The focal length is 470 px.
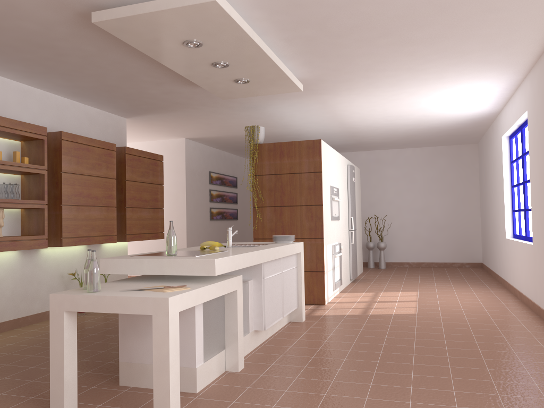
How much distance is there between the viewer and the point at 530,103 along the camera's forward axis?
15.9ft

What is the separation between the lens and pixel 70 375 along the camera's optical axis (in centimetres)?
258

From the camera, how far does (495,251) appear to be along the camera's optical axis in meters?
7.59

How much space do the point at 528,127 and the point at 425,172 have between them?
4.86m

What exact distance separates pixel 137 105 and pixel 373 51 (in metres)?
3.10

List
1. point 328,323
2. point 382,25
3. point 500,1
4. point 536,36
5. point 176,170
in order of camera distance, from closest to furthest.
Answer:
point 500,1, point 382,25, point 536,36, point 328,323, point 176,170

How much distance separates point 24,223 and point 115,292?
268cm

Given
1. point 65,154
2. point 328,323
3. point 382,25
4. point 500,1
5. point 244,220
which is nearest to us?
point 500,1

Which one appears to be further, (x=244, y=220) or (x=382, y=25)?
(x=244, y=220)

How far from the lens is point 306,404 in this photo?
2602mm

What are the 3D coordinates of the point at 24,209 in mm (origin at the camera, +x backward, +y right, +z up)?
(-4684, -2464, -50)

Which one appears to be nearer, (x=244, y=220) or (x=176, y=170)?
(x=176, y=170)

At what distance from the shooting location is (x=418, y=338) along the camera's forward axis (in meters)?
3.98

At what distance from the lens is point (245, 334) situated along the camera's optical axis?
3592mm

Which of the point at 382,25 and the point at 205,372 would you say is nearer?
the point at 205,372

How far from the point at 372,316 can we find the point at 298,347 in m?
1.39

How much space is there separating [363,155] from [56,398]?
28.1ft

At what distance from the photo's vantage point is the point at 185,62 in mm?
3935

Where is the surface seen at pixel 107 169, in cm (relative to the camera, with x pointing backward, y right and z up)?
(-557, -195, 41)

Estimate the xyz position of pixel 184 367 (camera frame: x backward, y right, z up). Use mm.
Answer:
(-2840, -527, -988)

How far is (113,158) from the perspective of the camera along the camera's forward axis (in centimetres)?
569

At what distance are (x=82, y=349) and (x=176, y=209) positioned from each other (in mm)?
4486

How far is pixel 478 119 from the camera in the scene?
23.4ft
